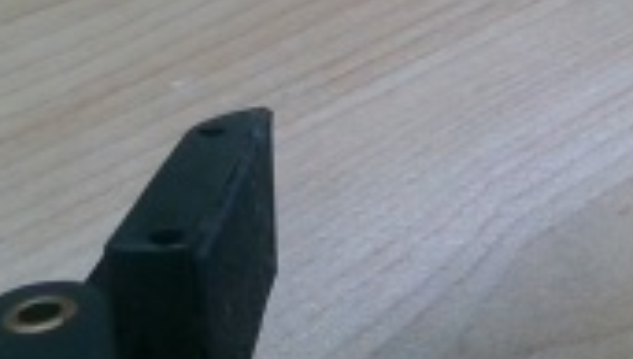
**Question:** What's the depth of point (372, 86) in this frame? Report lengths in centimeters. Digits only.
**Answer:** 16.0

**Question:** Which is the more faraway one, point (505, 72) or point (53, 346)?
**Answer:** point (505, 72)

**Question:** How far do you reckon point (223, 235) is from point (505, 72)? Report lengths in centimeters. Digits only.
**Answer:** 9.9

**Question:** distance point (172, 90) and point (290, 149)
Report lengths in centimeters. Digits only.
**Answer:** 2.8

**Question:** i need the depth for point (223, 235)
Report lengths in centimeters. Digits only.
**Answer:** 7.9

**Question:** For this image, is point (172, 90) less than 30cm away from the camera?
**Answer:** Yes.

